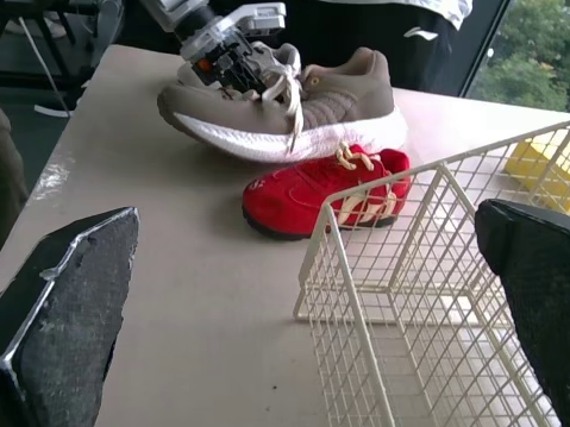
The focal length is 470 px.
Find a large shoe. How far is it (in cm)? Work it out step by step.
Position in the image: (314, 108)
Endpoints: (274, 74), (290, 160)
Apparent span = sqrt((290 - 274)^2 + (160 - 74)^2) = 87 px
Actual span ≈ 8.3 cm
Depth = focal length * actual span / apparent span = 470 * 8.3 / 87 = 44.8 cm
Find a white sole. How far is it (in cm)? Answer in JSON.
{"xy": [383, 132], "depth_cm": 46.3}
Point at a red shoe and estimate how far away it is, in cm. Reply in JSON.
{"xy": [283, 202], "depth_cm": 37.2}
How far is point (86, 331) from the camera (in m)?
0.075
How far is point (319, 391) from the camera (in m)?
0.285
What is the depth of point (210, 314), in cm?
31.8
